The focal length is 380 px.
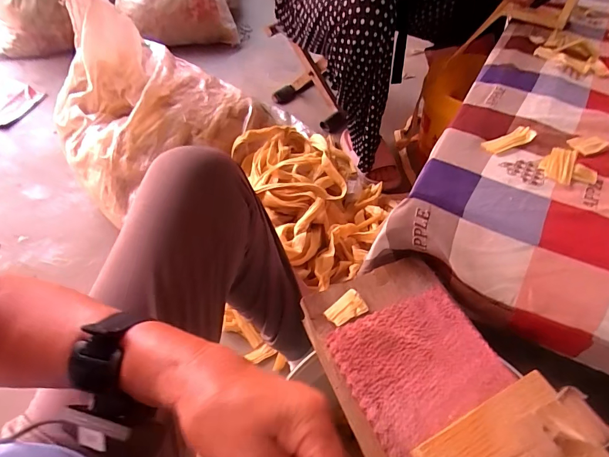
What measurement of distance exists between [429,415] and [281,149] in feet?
2.223

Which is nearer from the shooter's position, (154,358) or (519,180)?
(154,358)

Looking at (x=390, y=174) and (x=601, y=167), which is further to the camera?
(x=390, y=174)

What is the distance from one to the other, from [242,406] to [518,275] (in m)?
0.314

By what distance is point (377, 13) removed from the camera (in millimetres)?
712

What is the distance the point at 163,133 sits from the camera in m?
0.816

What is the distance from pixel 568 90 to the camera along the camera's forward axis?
55.3cm

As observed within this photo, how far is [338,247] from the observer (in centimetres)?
76.9

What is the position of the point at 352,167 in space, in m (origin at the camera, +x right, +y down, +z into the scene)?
(0.126, -0.156, 0.981)

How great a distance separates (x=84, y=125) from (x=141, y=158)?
174 mm

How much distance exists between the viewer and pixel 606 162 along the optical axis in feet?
1.445

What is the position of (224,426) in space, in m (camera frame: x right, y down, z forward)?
(-0.041, 0.104, 0.207)

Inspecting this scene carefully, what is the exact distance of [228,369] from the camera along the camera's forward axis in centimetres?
23.5

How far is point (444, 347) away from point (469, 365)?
28 millimetres

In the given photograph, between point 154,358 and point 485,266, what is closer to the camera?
point 154,358

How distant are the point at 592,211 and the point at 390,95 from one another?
1.306 meters

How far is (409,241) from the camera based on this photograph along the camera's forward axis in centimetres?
43.7

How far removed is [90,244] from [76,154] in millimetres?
229

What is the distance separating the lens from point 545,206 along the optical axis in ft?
1.299

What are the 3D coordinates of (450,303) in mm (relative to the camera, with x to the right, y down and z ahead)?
(164, 85, 419)

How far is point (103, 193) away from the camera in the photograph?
2.838 ft

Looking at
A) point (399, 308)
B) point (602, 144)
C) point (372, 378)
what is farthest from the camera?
point (602, 144)

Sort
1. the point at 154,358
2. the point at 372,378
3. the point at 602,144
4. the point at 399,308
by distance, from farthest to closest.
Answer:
the point at 602,144 → the point at 399,308 → the point at 372,378 → the point at 154,358
